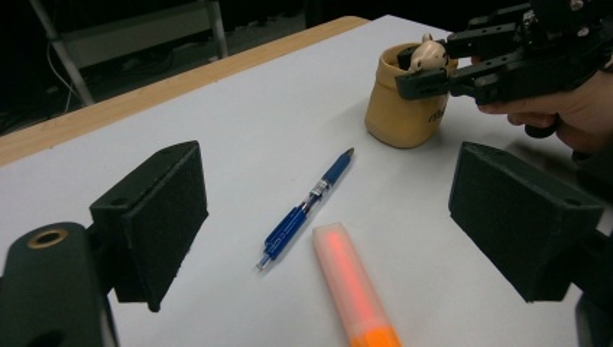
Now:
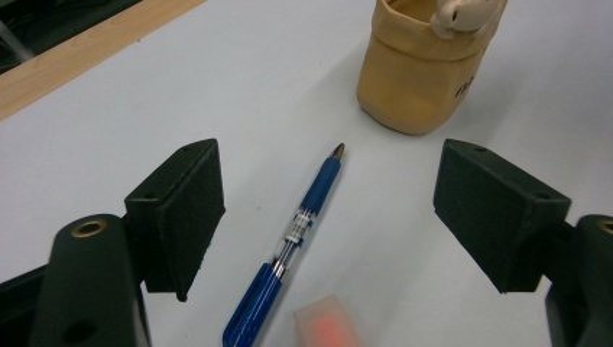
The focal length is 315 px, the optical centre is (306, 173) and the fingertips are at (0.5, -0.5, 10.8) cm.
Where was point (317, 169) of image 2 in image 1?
[334, 162]
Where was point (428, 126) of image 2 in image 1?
[413, 141]
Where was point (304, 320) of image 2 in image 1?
[320, 233]
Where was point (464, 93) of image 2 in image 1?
[437, 122]
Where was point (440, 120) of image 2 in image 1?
[420, 137]
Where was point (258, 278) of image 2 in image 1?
[289, 215]
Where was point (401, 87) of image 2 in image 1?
[394, 112]
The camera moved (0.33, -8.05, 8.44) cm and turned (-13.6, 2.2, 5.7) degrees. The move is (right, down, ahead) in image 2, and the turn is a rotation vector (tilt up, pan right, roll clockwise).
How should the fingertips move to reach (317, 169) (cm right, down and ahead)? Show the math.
Same point in image 1: (334, 162)
Lens distortion: small
Corrected for the turn = (334, 162) rotated by (13.6, -2.2, -5.7) degrees = (318, 83)
Disparity in y = 83 - 169 = -86 px
Pixels from centre = 83 - 173 = -90 px
Depth = (focal length × move down - pixels from centre × move ahead) / disparity = (315 × (-8.05) - (-90) × 8.44) / (-86) = (-2535.75 - (-759.6)) / (-86) = -1776.15 / (-86) = 20.7 cm
Right of the camera = (x - centre x) × depth / focal length = (317 - 306) × 20.7 / 315 = 0.7 cm
Down from the camera = (y - centre y) × depth / focal length = (169 - 173) × 20.7 / 315 = -0.3 cm
Offset = (right, down, depth) - fingertips = (0.7, -0.3, 20.7) - (0.5, -0.5, 10.8) = (0.2, 0.2, 9.9) cm
Between the fingers? no
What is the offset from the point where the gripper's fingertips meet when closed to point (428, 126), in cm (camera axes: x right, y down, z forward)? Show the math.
Same point in image 1: (413, 141)
Lens distortion: small
Corrected for the turn = (413, 141) rotated by (13.6, -2.2, -5.7) degrees = (398, 52)
Disparity in y = 52 - 126 = -74 px
Pixels from centre = 52 - 173 = -121 px
Depth = (focal length × move down - pixels from centre × move ahead) / disparity = (315 × (-8.05) - (-121) × 8.44) / (-74) = (-2535.75 - (-1021.24)) / (-74) = -1514.51 / (-74) = 20.5 cm
Right of the camera = (x - centre x) × depth / focal length = (428 - 306) × 20.5 / 315 = 7.9 cm
Down from the camera = (y - centre y) × depth / focal length = (126 - 173) × 20.5 / 315 = -3.1 cm
Offset = (right, down, depth) - fingertips = (7.9, -3.1, 20.5) - (0.5, -0.5, 10.8) = (7.4, -2.6, 9.7) cm
Between the fingers? no
